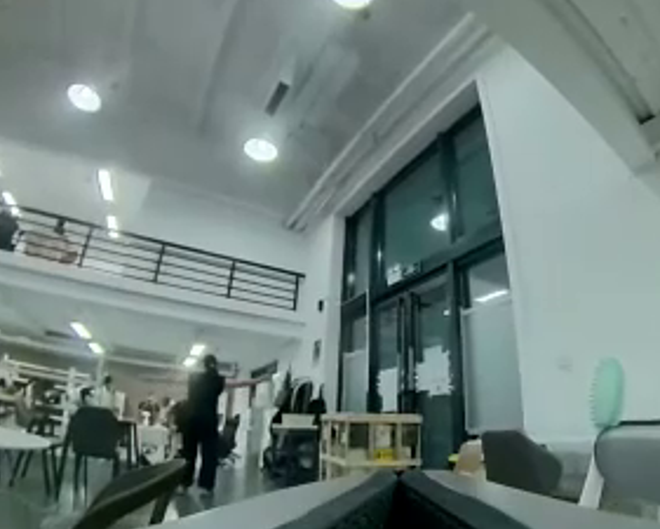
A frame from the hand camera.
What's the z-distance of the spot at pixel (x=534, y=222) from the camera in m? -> 2.45 m
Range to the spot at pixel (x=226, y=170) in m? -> 6.47 m
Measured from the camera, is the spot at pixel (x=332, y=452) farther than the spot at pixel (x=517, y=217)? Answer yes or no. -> no
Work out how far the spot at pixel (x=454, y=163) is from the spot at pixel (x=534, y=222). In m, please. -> 1.95 m
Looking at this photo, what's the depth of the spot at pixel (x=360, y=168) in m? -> 5.39 m
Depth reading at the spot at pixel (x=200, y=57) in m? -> 4.75 m
